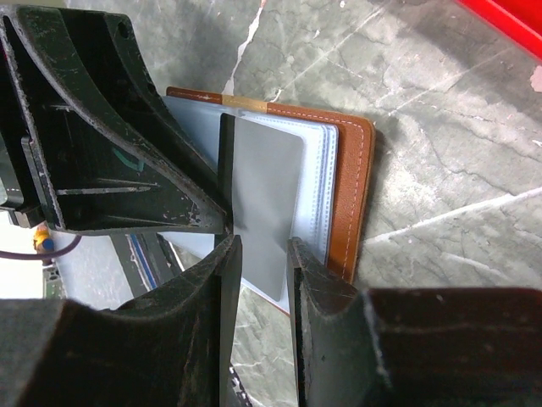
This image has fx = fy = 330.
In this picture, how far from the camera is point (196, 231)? roughly 17.0 centimeters
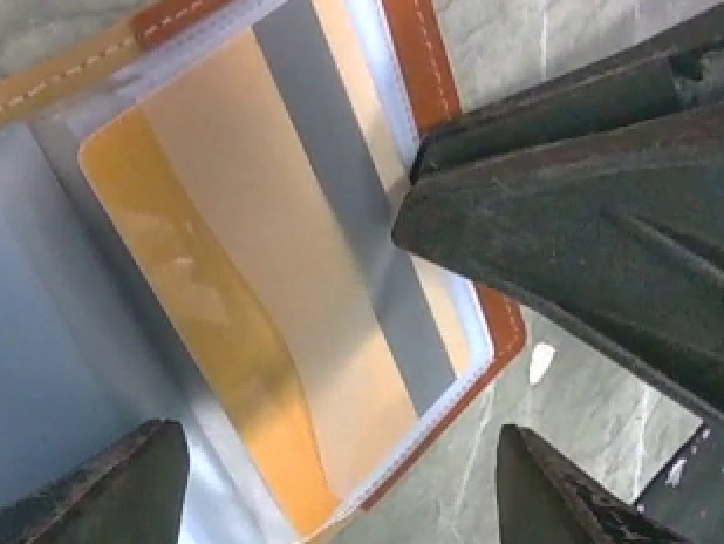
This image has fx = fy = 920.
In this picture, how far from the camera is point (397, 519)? roughly 20.2 centimeters
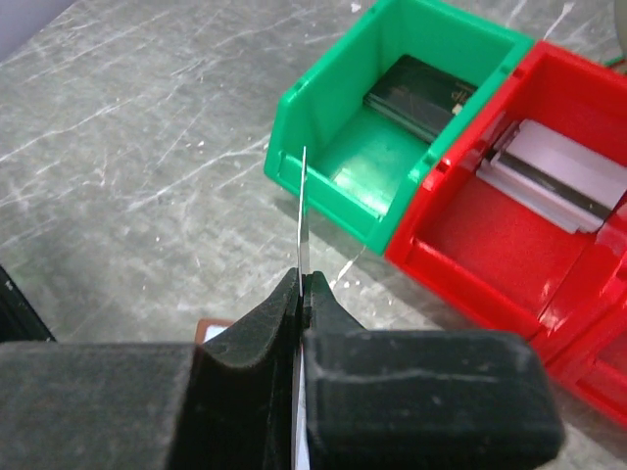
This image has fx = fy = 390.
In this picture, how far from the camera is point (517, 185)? roughly 29.5 centimeters
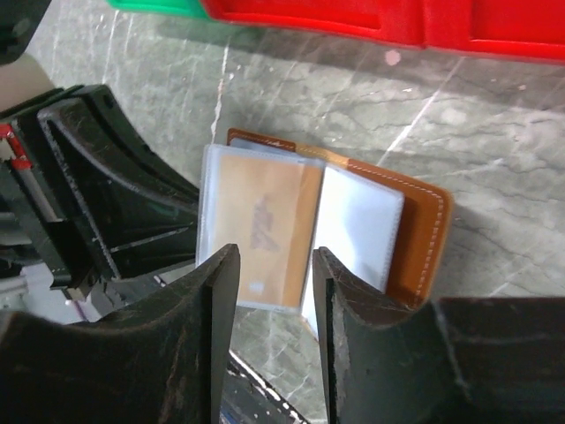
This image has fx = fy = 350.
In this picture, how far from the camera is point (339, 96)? roughly 17.9 centimeters
